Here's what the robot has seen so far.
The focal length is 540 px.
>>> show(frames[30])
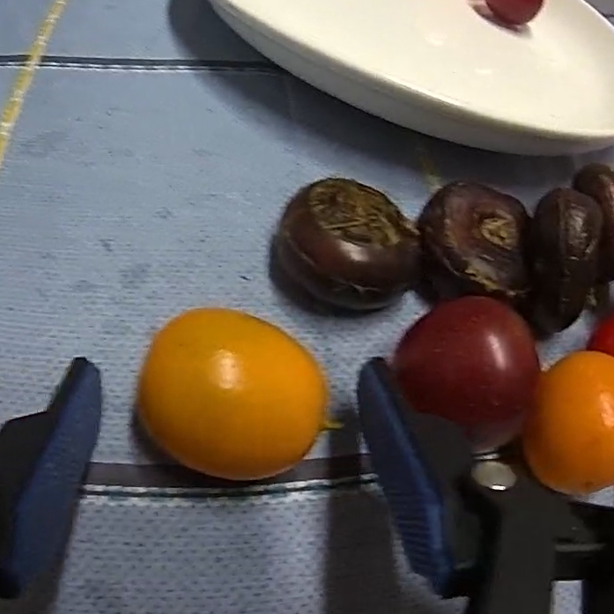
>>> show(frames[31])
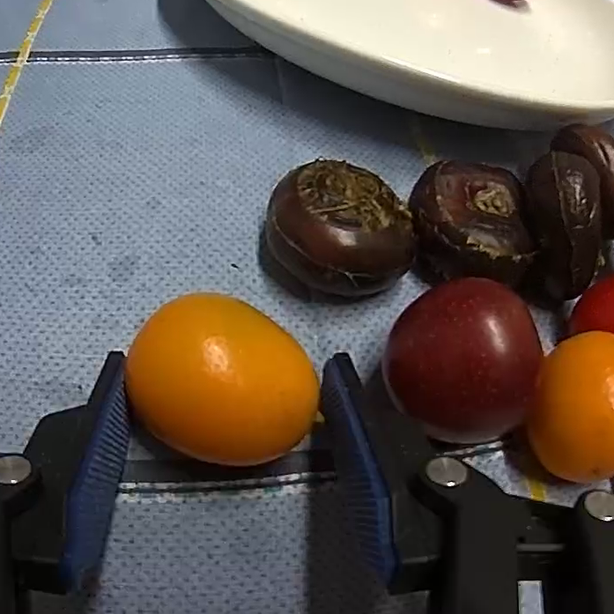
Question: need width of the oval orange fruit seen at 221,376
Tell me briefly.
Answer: 39 millimeters, roughly.

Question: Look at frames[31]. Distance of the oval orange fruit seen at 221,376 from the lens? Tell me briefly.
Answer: Depth: 97 millimeters.

